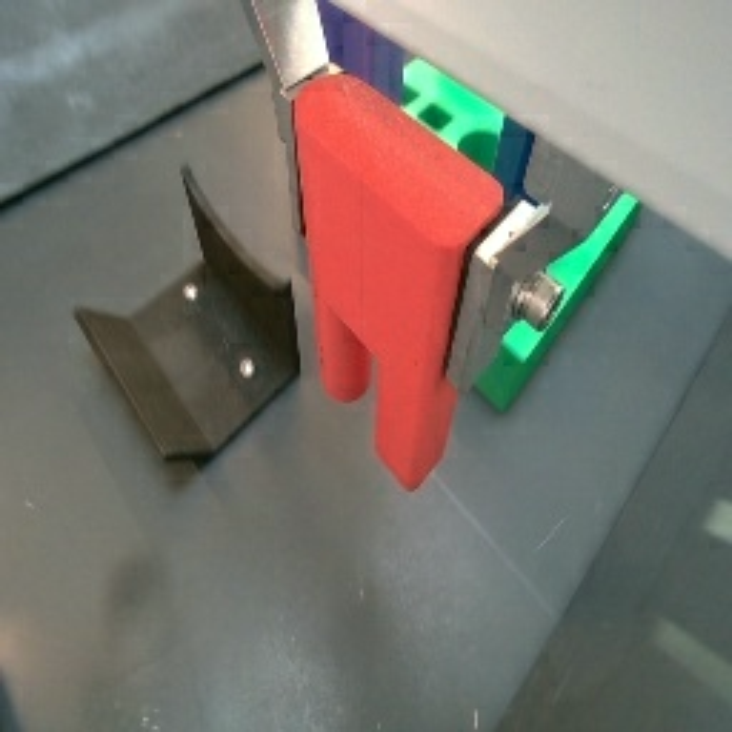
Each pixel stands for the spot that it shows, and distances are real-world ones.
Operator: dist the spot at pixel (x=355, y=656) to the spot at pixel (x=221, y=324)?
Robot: The direct distance between the spot at pixel (x=355, y=656) and the spot at pixel (x=221, y=324) works out to 8.0 in.
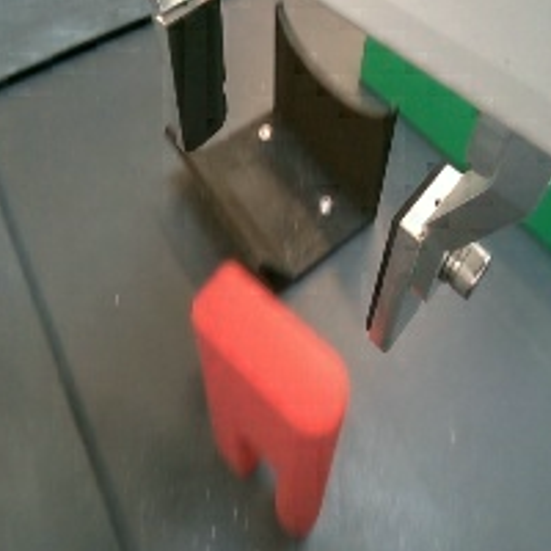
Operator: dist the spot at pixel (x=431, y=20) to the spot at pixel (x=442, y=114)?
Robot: The direct distance between the spot at pixel (x=431, y=20) and the spot at pixel (x=442, y=114) works out to 11.7 in.
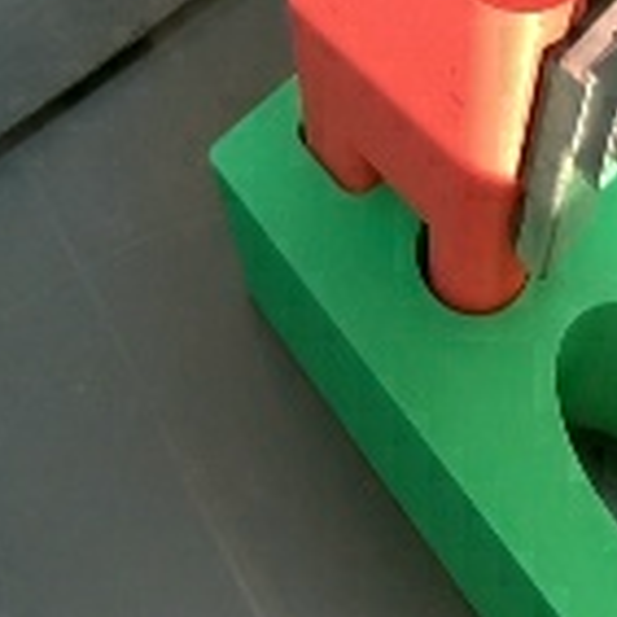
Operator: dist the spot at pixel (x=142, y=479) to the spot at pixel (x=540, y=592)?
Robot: The direct distance between the spot at pixel (x=142, y=479) and the spot at pixel (x=540, y=592) works out to 4.5 in.
